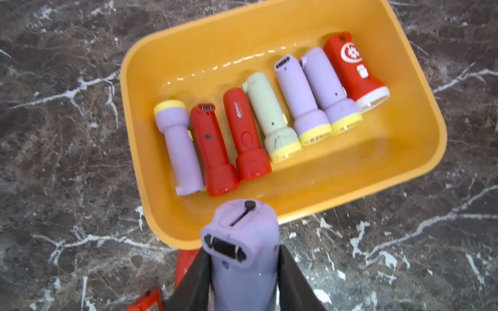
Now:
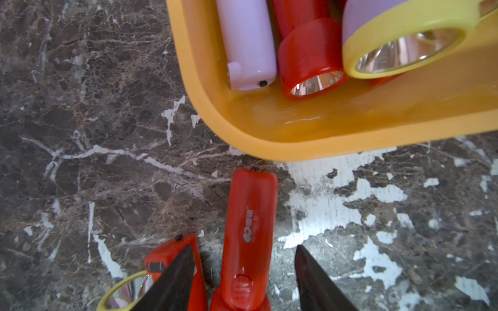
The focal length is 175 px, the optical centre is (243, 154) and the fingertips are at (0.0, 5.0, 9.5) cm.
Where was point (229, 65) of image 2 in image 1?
[176, 188]
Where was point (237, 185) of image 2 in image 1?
[180, 255]
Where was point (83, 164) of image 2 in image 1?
[79, 249]
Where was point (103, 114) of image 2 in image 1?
[95, 213]
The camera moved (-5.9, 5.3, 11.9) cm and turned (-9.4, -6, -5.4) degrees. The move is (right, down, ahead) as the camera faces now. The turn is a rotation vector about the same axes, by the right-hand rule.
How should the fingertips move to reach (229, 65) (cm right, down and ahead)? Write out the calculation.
Match in image 1: (176, 188)
Lens distortion: small, but non-square pixels can throw off triangulation
Depth by eye ~ 12.3 cm
Right of the camera ~ -1.0 cm
Down from the camera ~ -5.8 cm
Offset = (right, down, depth) - fingertips = (-1.0, -5.8, 12.3) - (0.0, 5.0, 9.5) = (-1.0, -10.8, 2.8) cm
Between the fingers? no
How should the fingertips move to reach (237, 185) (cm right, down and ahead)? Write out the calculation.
Match in image 1: (180, 255)
Lens distortion: small
Corrected for the turn = (180, 255) rotated by (9.4, 6, 5.4) degrees = (197, 213)
Disparity in x = 197 - 237 = -40 px
Pixels from centre = 197 - 243 = -46 px
Depth = (focal length * move right - pixels from centre * move ahead) / disparity = (175 * (-5.9) - (-46) * 11.9) / (-40) = (-1032.5 - (-547.4)) / (-40) = -485.1 / (-40) = 12.1 cm
Right of the camera = (x - centre x) * depth / focal length = (237 - 243) * 12.1 / 175 = -0.4 cm
Down from the camera = (y - centre y) * depth / focal length = (185 - 154) * 12.1 / 175 = 2.1 cm
Offset = (right, down, depth) - fingertips = (-0.4, 2.1, 12.1) - (0.0, 5.0, 9.5) = (-0.4, -2.9, 2.6) cm
Between the fingers? no
